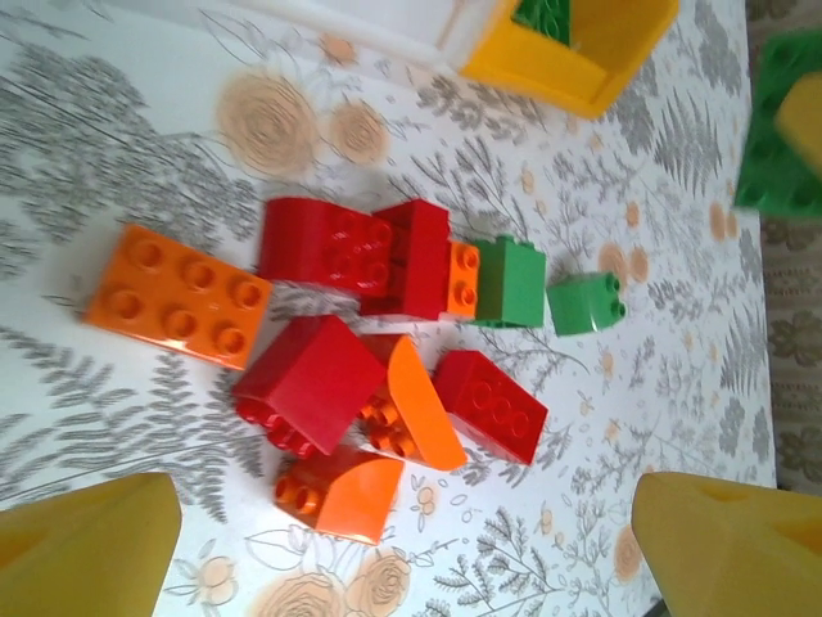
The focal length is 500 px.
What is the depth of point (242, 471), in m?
0.182
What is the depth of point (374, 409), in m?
0.193
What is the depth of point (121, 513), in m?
0.078
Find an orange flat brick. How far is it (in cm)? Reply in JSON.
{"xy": [180, 298], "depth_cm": 15.3}
